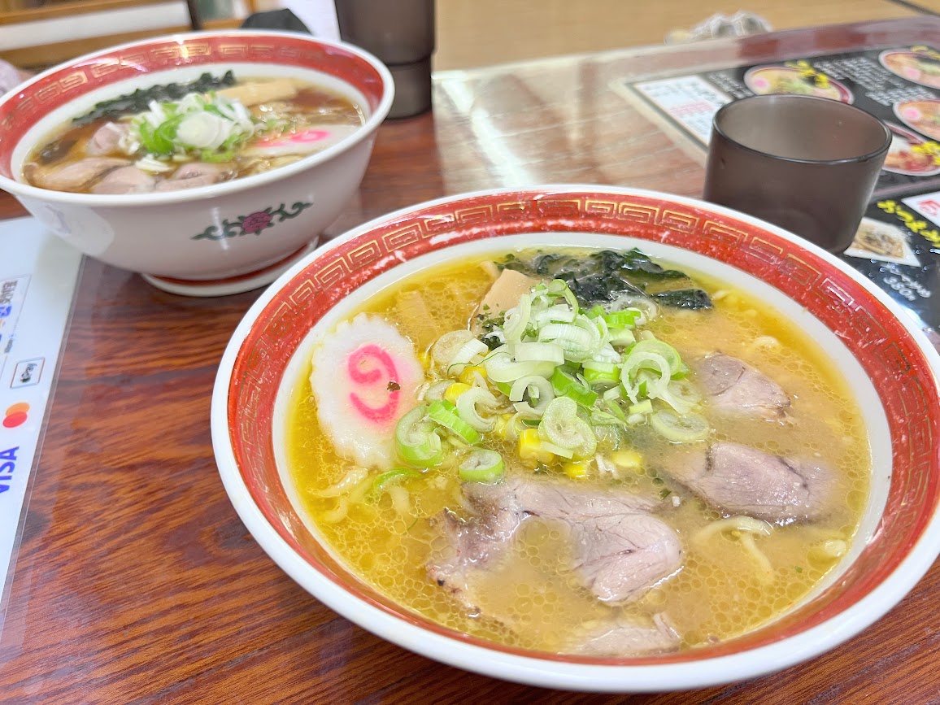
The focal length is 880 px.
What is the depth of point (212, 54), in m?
0.453
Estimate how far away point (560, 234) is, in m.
0.339
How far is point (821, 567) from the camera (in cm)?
24.2
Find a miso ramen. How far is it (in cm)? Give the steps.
Position in the image: (577, 451)
Edge pixels: (290, 423), (868, 480)
Size in pixels = √((868 − 290)² + (480 − 423)²) = 581 px
True size ≈ 18.1 cm
Depth = focal length × true size / size in pixels = 880 × 18.1 / 581 = 27.4 cm
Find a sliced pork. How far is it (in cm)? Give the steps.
Position in the image: (592, 534)
Edge pixels: (446, 528), (681, 547)
Size in pixels = √((681 − 446)² + (547 − 528)²) = 236 px
True size ≈ 6.9 cm
Depth = focal length × true size / size in pixels = 880 × 6.9 / 236 = 25.7 cm
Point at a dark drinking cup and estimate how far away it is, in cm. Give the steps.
Position in the image: (796, 164)
Edge pixels: (710, 145), (875, 180)
Size in pixels = √((875 − 710)² + (180 − 145)²) = 169 px
True size ≈ 7.0 cm
Depth = focal length × true size / size in pixels = 880 × 7.0 / 169 = 36.4 cm
